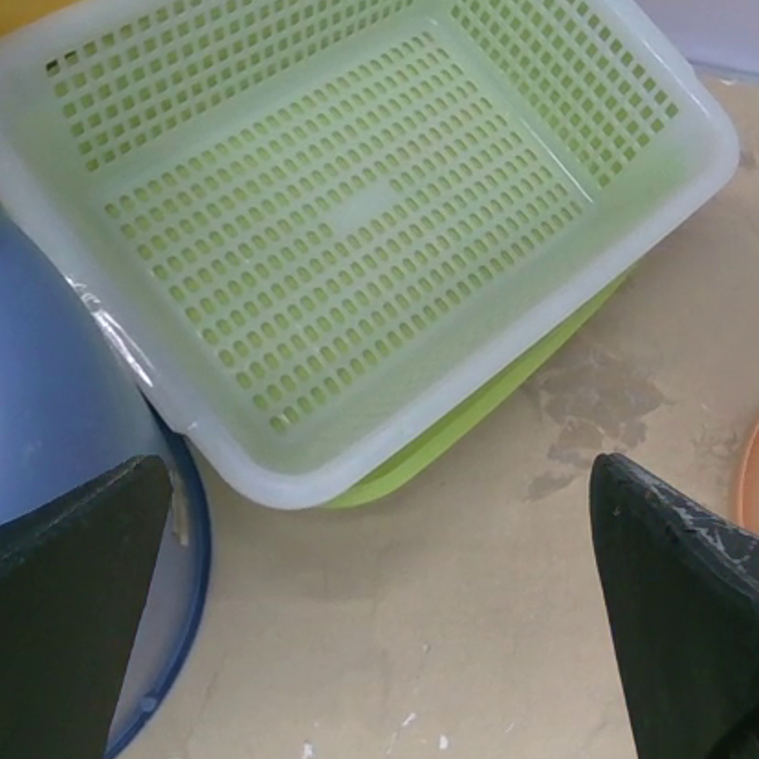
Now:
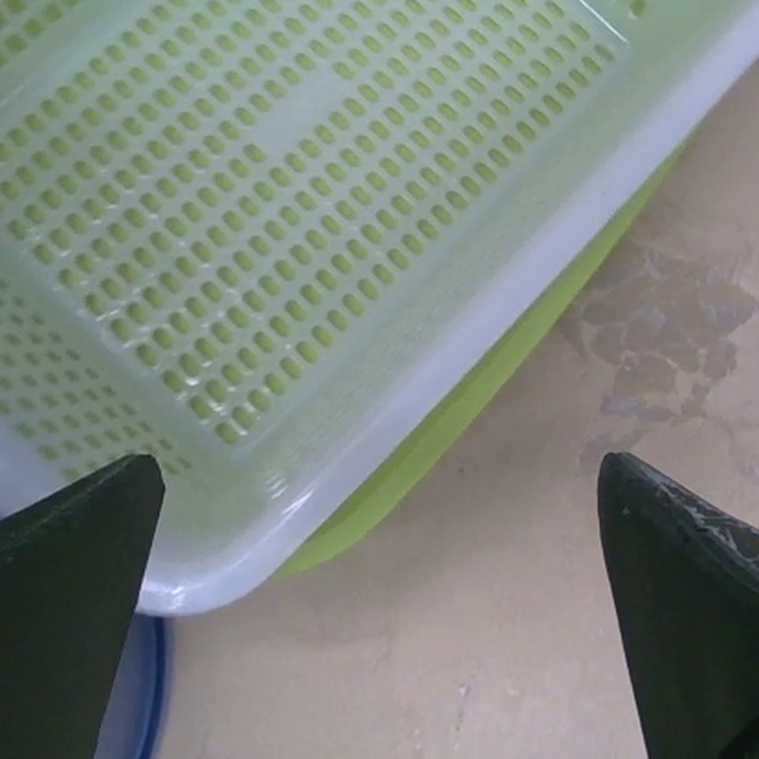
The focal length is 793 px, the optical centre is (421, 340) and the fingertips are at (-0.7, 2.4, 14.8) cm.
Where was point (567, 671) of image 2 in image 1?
[503, 645]
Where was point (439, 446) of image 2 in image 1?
[431, 455]
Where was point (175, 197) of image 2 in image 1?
[264, 249]
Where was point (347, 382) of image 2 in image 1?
[372, 400]
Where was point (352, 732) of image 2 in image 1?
[338, 668]
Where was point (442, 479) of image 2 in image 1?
[428, 486]
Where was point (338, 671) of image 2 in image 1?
[333, 620]
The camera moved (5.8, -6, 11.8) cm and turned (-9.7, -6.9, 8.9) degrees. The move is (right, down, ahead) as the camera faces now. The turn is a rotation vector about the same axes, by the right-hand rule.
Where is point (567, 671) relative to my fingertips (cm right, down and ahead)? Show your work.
Same point in image 1: (503, 645)
Lens distortion: small
Corrected for the turn = (503, 645) rotated by (9.7, 6.9, -8.9) degrees = (630, 481)
Parallax in y = 481 - 671 = -190 px
Pixels from centre = 481 - 340 = 141 px
Depth = (focal length × move down - pixels from centre × move ahead) / parallax = (793 × (-6) - 141 × 11.8) / (-190) = (-4758 - 1663.8) / (-190) = -6421.8 / (-190) = 33.8 cm
Right of the camera = (x - centre x) × depth / focal length = (567 - 421) × 33.8 / 793 = 6.2 cm
Down from the camera = (y - centre y) × depth / focal length = (671 - 340) × 33.8 / 793 = 14.1 cm
Offset = (right, down, depth) - fingertips = (6.2, 14.1, 33.8) - (-0.7, 2.4, 14.8) = (6.9, 11.7, 19.0) cm
Would the fingertips close on that exact spot? no
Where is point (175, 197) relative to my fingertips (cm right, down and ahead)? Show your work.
Same point in image 1: (264, 249)
Lens distortion: small
Corrected for the turn = (264, 249) rotated by (9.7, 6.9, -8.9) degrees = (335, 131)
Parallax in x = 335 - 175 = 160 px
Pixels from centre = 335 - 421 = -86 px
Depth = (focal length × move right - pixels from centre × move ahead) / parallax = (793 × 5.8 - (-86) × 11.8) / 160 = (4599.4 - (-1014.8)) / 160 = 5614.2 / 160 = 35.1 cm
Right of the camera = (x - centre x) × depth / focal length = (175 - 421) × 35.1 / 793 = -10.9 cm
Down from the camera = (y - centre y) × depth / focal length = (197 - 340) × 35.1 / 793 = -6.3 cm
Offset = (right, down, depth) - fingertips = (-10.9, -6.3, 35.1) - (-0.7, 2.4, 14.8) = (-10.2, -8.7, 20.3) cm
Would the fingertips close on that exact spot? no
